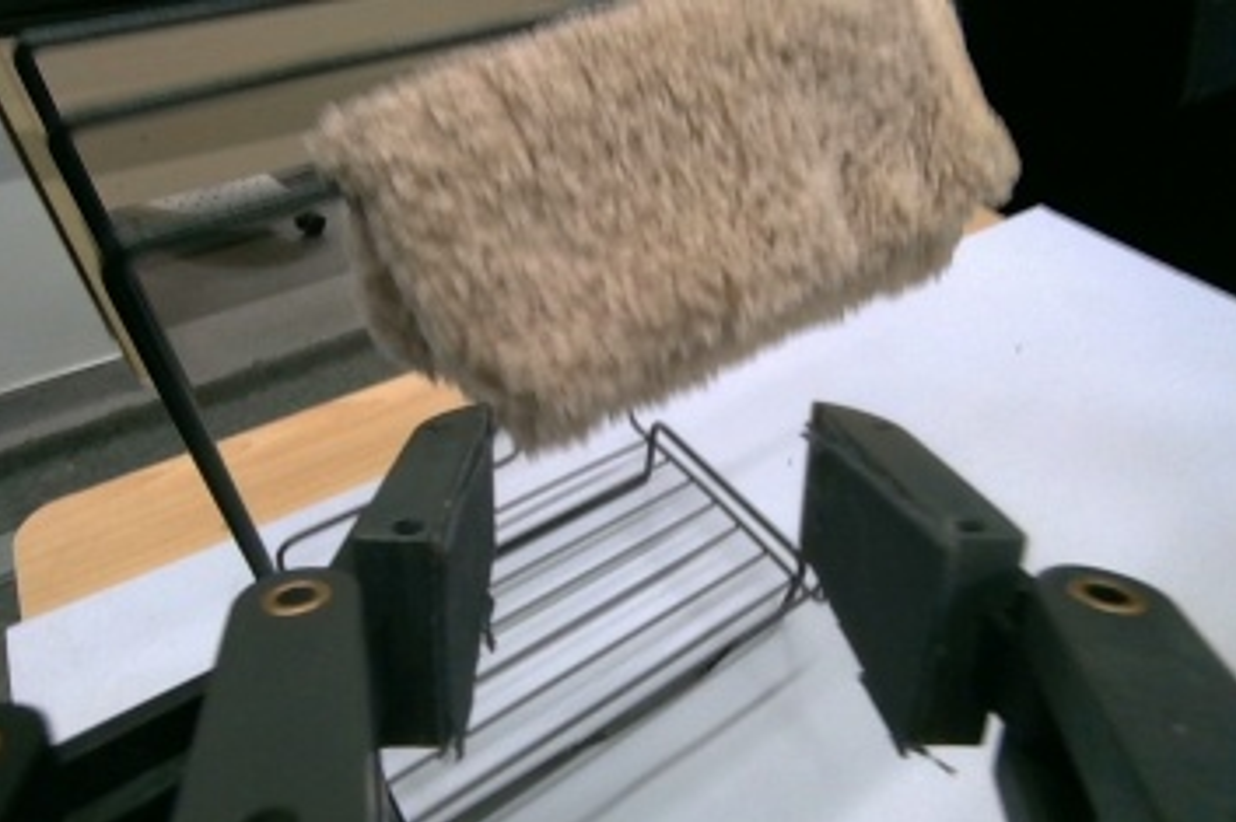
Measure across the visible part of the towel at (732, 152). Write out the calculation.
Actual size ≈ 12.6 cm
Edge pixels: (364, 310), (966, 52)
Size in pixels = √((966 − 364)² + (310 − 52)²) = 655 px
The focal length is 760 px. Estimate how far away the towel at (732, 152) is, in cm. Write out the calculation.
Distance from the camera = focal length × actual size ÷ size in pixels = 760 × 12.6 ÷ 655 = 14.6 cm
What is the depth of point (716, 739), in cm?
32.1
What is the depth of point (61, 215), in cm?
114.6
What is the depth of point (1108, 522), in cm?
41.2
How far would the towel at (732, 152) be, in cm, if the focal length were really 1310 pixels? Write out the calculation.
Distance from the camera = focal length × actual size ÷ size in pixels = 1310 × 12.6 ÷ 655 = 25.2 cm
